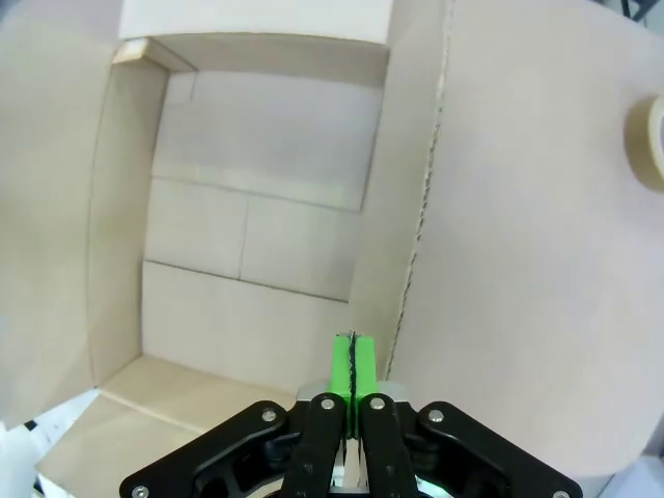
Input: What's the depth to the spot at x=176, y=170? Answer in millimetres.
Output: I'd say 382 millimetres.
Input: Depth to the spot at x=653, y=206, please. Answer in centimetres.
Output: I'd say 31.9 centimetres.
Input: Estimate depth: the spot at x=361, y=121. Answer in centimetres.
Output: Somewhere near 35.1 centimetres.
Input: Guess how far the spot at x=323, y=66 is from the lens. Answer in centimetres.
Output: Its depth is about 31.6 centimetres.
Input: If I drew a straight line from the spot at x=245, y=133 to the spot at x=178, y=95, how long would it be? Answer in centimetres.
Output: Around 9.6 centimetres, point to point.
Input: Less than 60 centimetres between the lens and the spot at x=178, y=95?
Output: yes
